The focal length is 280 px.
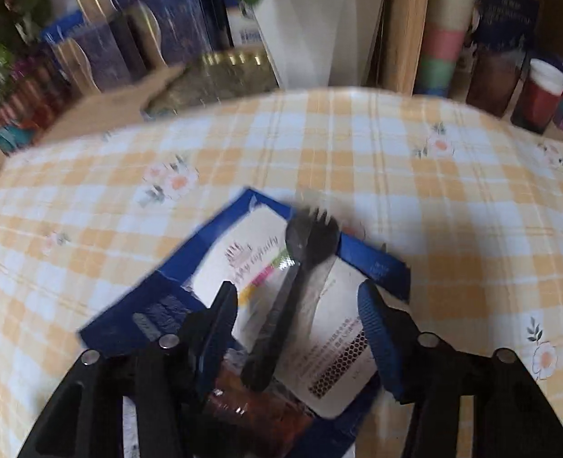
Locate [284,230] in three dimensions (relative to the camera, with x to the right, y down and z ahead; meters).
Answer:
(0.002, 0.001, 0.156)

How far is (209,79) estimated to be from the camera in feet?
1.37

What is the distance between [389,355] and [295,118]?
0.846ft

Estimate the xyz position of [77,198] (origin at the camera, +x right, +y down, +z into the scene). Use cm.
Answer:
(-24.1, -3.3, 26.2)

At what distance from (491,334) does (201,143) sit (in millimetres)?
314

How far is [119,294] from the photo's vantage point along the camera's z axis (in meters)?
0.20

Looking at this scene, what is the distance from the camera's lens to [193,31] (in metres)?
0.41

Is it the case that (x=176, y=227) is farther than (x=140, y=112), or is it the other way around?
(x=140, y=112)

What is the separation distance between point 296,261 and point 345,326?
41mm

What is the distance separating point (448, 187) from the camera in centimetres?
21.5

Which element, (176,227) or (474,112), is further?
(474,112)

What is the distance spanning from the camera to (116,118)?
402 mm

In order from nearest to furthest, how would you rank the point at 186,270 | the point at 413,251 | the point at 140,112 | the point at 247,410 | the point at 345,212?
1. the point at 247,410
2. the point at 186,270
3. the point at 413,251
4. the point at 345,212
5. the point at 140,112

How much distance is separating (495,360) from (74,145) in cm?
49.2

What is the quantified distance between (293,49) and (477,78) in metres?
0.27

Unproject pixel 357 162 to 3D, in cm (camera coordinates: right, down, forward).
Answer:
(6.8, -6.0, 24.0)

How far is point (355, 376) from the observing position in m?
0.11

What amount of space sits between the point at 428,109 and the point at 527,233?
17.1 cm

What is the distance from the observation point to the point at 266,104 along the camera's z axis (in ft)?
0.97

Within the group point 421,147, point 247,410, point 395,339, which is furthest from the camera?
point 421,147

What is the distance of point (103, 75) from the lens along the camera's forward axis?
442mm

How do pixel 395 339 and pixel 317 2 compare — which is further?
pixel 317 2

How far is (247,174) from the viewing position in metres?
0.24
